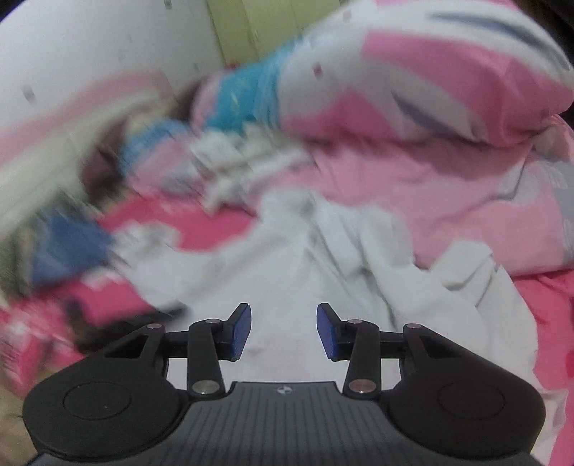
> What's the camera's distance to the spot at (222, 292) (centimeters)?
around 41.3 cm
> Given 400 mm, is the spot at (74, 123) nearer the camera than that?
no
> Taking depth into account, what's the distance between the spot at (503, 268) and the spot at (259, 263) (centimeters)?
around 38.0 cm
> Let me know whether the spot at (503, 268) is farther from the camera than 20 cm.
yes
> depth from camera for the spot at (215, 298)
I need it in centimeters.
around 40.6 cm
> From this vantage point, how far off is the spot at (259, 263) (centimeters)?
around 44.5 cm
